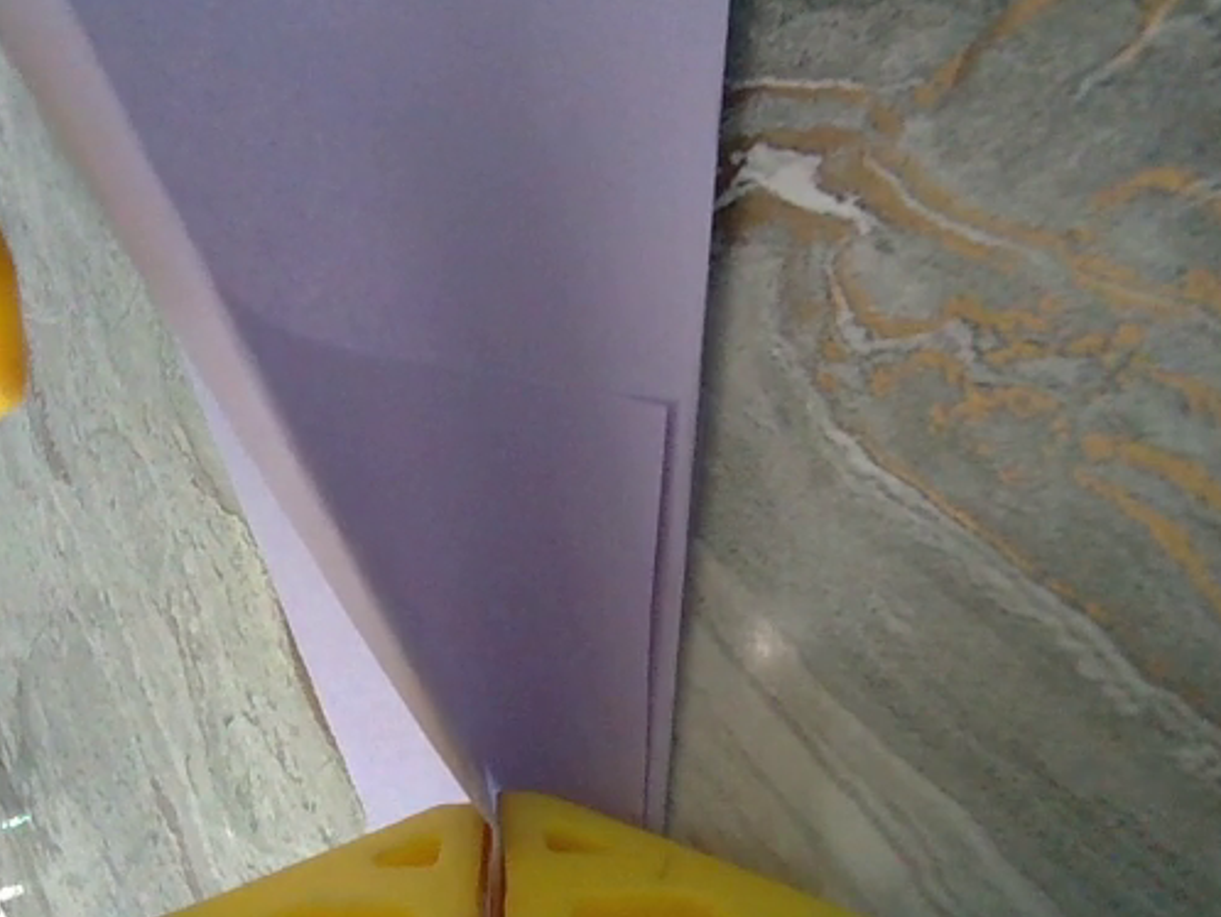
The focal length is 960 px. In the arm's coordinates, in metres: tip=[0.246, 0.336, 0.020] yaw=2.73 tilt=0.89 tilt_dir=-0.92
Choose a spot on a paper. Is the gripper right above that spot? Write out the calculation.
Paper: at (393, 136)
Spot straight below the gripper: (536, 827)
Offset right in the picture: about -0.011 m
Offset up in the picture: about 0.070 m
Picture right, in the arm's axes = (cos(yaw), sin(yaw)) = (cos(2.73), sin(2.73)) = (-0.916, 0.400)
Picture up, in the arm's axes = (-sin(yaw), cos(yaw)) = (-0.400, -0.916)
Move = offset right * picture right + offset up * picture up = -0.011 * (-0.916, 0.400) + 0.070 * (-0.400, -0.916) = (-0.018, -0.069) m
Target = tip + move = (0.246, 0.336) + (-0.018, -0.069) = (0.228, 0.267) m
Distance to move = sqrt((-0.018)^2 + (-0.069)^2) = 0.071 m
Lined up (within 0.02 m)? 0.071 >= 0.02, so no
